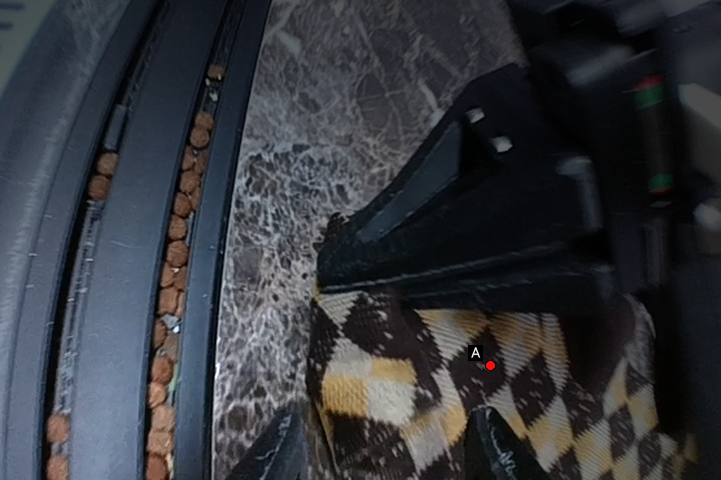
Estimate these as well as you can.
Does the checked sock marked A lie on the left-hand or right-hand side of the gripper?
Right
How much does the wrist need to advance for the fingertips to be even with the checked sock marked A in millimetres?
Approximately 49 millimetres
